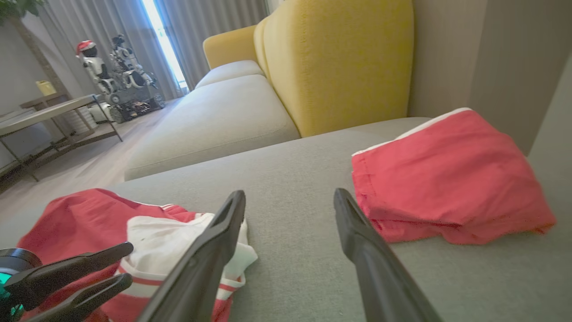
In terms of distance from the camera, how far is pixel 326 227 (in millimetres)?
251

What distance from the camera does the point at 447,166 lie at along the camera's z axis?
22.7cm

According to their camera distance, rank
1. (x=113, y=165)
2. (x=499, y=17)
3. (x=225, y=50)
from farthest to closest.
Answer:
(x=225, y=50) > (x=113, y=165) > (x=499, y=17)

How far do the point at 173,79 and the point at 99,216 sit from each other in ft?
12.569

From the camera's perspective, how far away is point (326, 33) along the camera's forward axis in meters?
0.489

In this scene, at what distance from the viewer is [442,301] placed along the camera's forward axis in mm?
173

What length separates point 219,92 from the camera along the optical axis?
1.145 meters

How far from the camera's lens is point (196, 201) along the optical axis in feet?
1.103

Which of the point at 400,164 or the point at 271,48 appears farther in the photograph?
the point at 271,48

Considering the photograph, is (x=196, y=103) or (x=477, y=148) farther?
(x=196, y=103)

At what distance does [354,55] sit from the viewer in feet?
1.691

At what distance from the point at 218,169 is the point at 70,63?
4190mm

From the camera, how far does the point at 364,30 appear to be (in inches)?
19.36

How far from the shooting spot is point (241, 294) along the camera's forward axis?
0.210 meters

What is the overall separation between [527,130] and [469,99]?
0.783 feet

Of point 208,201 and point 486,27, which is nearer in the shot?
point 208,201

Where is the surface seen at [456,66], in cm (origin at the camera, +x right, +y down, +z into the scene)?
(36.5, -24.2, 45.6)

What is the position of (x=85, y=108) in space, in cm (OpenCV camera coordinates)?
(-265.2, -93.5, 281.3)

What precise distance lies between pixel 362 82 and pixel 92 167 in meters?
2.072

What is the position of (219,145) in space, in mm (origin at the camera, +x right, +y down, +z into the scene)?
(-195, -100, 647)

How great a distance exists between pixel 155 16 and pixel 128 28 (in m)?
0.413

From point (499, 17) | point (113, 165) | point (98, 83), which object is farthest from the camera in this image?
point (98, 83)

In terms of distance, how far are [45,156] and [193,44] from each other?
7.600ft
